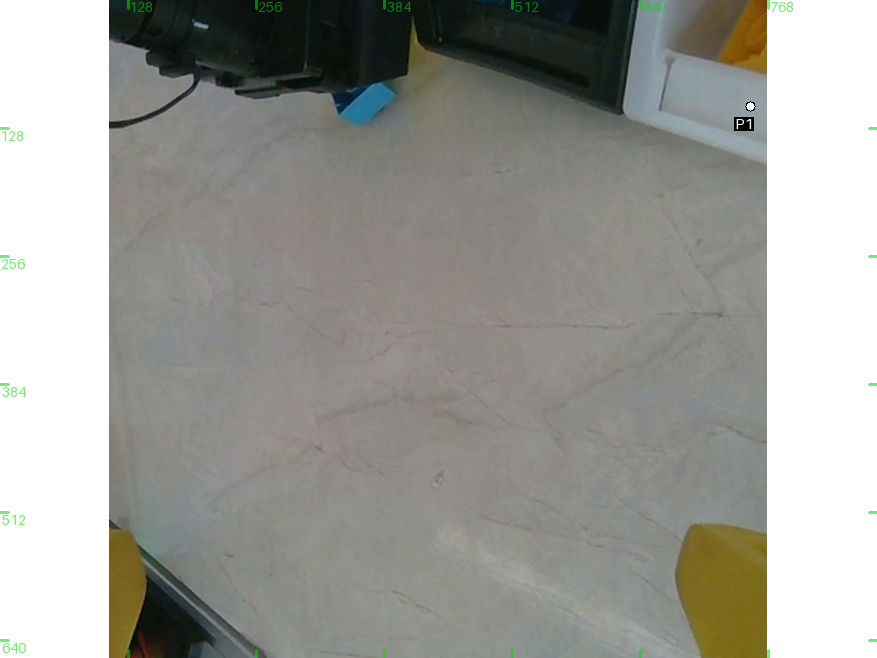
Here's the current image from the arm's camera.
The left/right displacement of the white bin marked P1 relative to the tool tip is 12 centimetres right.
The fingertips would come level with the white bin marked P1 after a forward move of 14 centimetres.
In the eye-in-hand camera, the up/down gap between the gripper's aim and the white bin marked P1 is 6 centimetres up.
